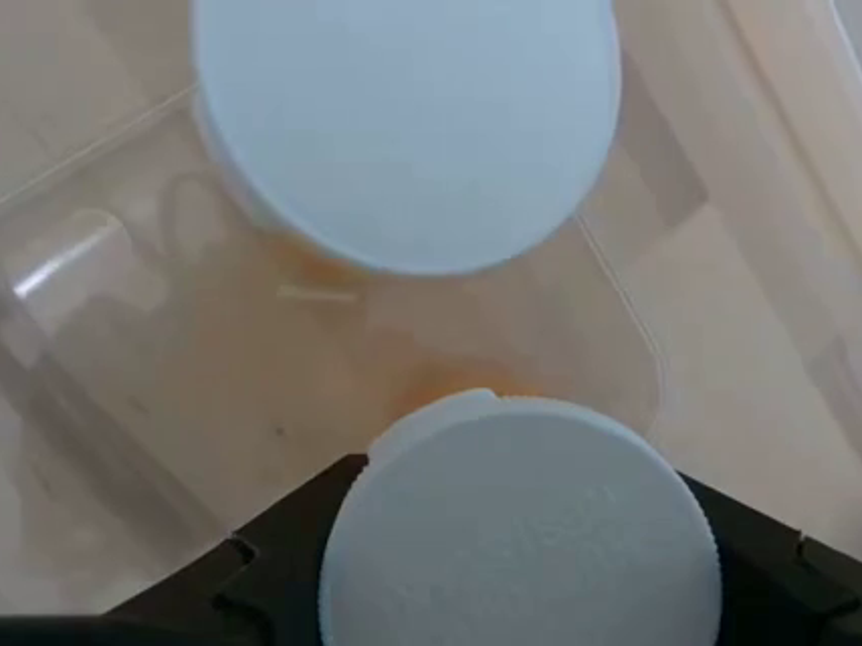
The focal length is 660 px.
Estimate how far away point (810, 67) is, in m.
0.16
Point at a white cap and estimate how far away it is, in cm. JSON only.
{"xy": [408, 120], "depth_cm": 6.3}
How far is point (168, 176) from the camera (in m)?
0.13
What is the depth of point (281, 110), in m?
0.06
